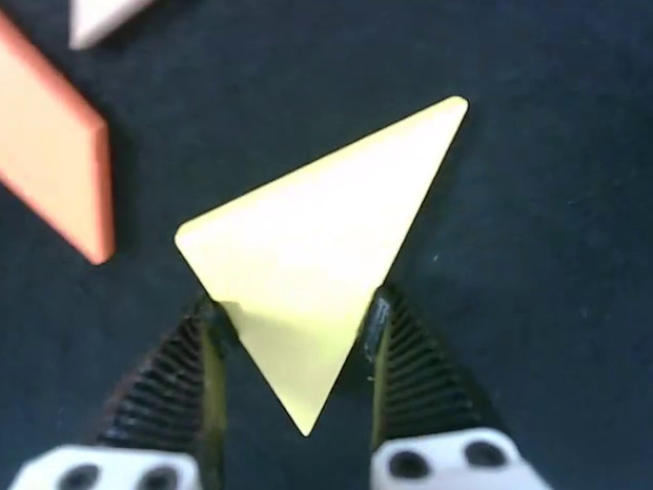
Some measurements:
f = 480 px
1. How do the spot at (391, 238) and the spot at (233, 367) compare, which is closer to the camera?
The spot at (391, 238)
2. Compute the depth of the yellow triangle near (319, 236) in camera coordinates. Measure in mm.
119 millimeters
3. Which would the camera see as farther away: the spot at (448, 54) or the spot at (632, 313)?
The spot at (632, 313)
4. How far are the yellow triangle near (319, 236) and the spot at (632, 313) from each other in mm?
101 millimeters
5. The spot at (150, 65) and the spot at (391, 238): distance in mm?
69 millimeters
